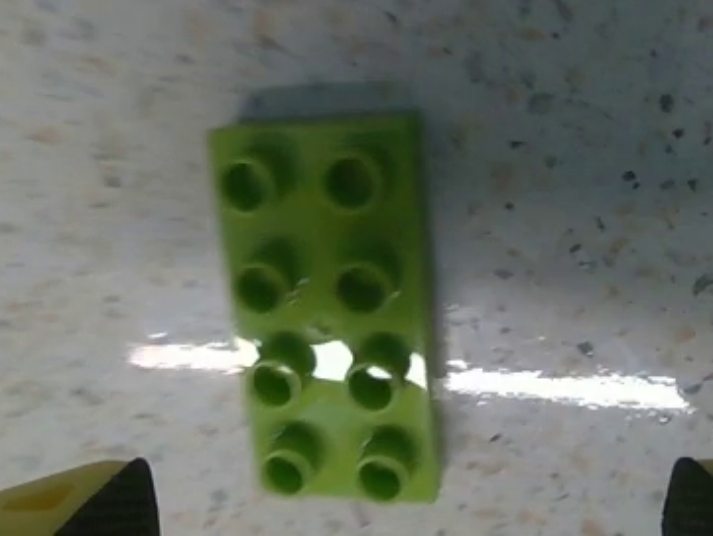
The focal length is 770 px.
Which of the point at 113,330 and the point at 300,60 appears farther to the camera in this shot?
the point at 113,330

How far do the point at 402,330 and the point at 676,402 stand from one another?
0.149 feet

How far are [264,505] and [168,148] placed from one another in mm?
69

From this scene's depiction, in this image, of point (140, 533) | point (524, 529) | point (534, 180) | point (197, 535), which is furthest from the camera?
point (197, 535)

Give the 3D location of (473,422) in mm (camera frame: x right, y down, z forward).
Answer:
(20, 26, 132)

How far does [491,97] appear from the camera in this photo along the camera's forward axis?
0.113 meters

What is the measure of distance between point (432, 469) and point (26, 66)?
0.314ft

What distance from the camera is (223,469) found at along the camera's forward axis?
0.149 m

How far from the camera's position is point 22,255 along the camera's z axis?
0.145 m

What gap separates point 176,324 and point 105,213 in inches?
0.91

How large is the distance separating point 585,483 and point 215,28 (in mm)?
96

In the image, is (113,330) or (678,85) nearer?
(678,85)

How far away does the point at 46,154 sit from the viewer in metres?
0.137

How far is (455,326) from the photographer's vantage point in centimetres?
12.7

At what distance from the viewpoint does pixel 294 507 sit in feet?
0.486

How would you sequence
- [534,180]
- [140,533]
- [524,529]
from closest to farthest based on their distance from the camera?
[140,533] → [534,180] → [524,529]

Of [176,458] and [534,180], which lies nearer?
[534,180]

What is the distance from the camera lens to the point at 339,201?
0.361 feet

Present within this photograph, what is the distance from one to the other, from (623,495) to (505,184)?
57 mm

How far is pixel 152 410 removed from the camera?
149 mm

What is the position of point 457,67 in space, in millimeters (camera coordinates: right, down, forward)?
(15, -30, 112)

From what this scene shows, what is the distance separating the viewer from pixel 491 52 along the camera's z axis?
0.362ft

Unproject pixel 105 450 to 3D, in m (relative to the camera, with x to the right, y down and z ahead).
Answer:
(-0.049, 0.035, 0.156)
